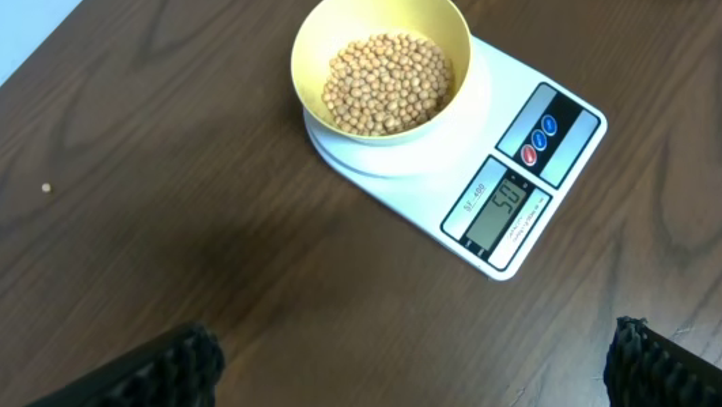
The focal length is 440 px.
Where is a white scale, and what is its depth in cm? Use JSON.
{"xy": [475, 180], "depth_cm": 31.9}
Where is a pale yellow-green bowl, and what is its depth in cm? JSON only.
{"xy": [384, 4], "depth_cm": 31.6}
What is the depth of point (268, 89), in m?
0.380
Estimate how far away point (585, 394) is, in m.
0.289
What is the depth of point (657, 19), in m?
0.371
